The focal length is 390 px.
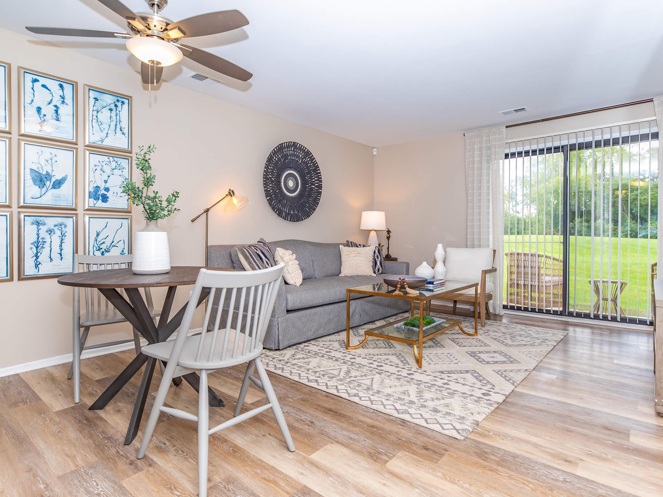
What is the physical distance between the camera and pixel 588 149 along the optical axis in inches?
178

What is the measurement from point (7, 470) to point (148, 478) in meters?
0.64

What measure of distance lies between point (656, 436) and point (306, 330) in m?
2.51

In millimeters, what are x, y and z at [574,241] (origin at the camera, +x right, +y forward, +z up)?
(2882, 4579, 83)

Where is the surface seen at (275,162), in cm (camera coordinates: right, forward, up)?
(-68, 471, 105)

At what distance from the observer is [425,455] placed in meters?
1.78

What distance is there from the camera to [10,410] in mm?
2256

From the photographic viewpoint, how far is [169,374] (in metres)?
1.60

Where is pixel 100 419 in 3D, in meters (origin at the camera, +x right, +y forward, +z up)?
(-1.27, 2.13, -0.94)

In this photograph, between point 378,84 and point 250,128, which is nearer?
point 378,84

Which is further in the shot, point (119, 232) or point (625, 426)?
point (119, 232)

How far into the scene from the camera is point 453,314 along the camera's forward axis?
4901mm

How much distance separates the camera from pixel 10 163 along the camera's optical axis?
9.35ft

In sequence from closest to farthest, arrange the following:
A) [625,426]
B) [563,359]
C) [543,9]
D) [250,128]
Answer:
[625,426] < [543,9] < [563,359] < [250,128]

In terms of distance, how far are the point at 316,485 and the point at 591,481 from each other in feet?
3.69

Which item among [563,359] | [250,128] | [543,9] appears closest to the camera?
[543,9]

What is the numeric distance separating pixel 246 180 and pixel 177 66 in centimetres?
140

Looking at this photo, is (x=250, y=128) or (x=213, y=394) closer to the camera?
(x=213, y=394)

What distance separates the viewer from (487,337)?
12.5 feet

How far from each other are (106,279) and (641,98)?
515 cm

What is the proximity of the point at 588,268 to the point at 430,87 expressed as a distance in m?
2.81

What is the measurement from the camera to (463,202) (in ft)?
17.6

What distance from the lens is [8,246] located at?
2868mm
